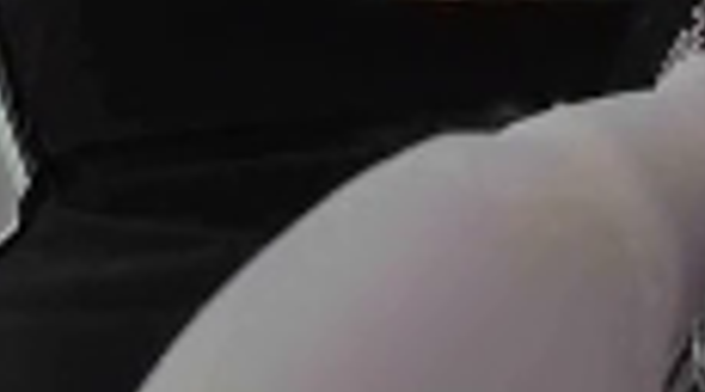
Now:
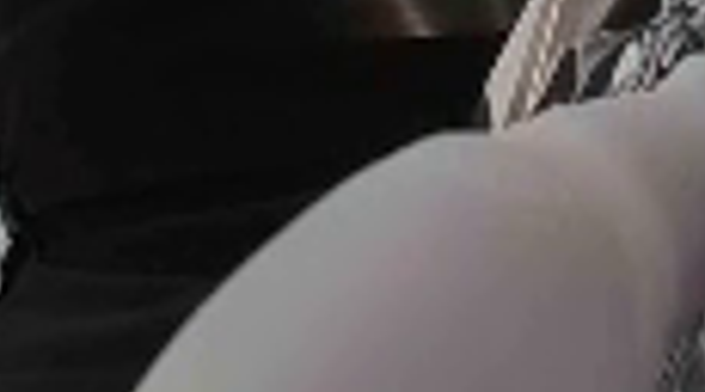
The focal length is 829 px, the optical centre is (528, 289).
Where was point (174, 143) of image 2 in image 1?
[197, 92]
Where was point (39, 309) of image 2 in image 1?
[56, 250]
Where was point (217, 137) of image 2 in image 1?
[241, 88]
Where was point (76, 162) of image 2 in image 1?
[98, 105]
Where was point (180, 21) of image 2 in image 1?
out of view
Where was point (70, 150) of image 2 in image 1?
[92, 93]
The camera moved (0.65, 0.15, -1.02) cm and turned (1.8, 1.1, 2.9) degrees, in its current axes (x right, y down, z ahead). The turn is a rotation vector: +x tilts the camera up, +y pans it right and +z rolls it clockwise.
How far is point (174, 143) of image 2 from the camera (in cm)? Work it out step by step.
Match in image 1: (197, 92)
Lens distortion: too large to triangulate
Depth by eye ≈ 132.8 cm
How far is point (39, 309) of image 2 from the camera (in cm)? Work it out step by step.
Match in image 1: (56, 250)
Lens distortion: too large to triangulate
Depth by eye ≈ 131.2 cm
